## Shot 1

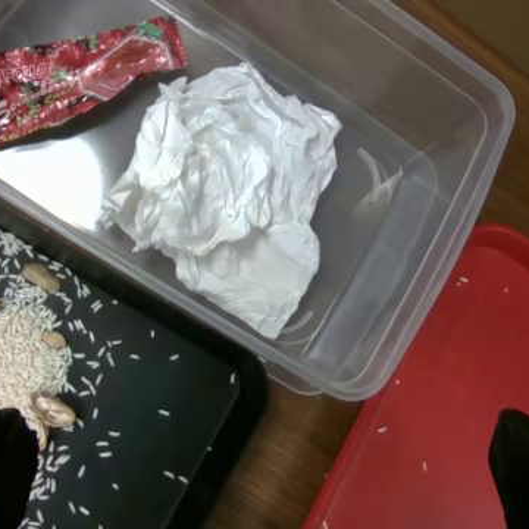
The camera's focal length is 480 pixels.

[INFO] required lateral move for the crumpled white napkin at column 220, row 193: left
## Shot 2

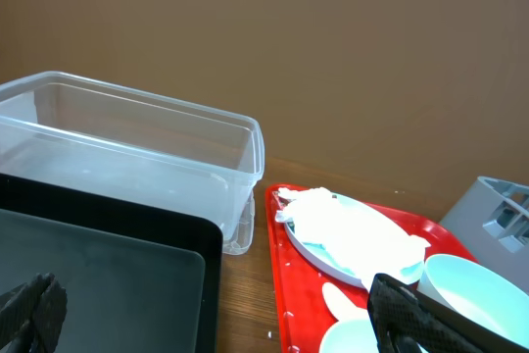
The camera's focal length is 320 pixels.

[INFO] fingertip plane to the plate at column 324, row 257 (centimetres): 22.8
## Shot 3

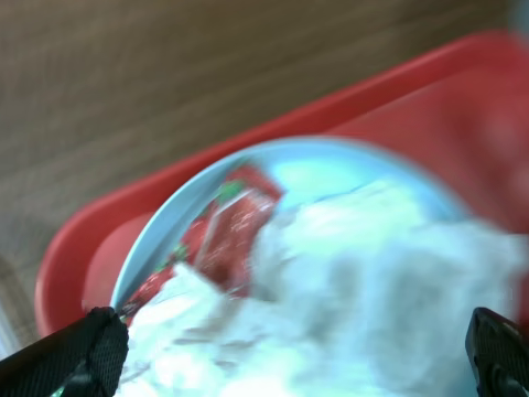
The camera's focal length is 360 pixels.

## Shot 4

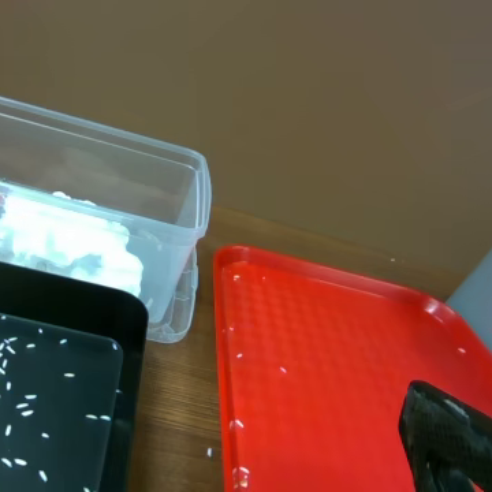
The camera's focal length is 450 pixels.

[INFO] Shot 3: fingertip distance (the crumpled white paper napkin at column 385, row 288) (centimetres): 8.6
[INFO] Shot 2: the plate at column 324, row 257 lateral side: right
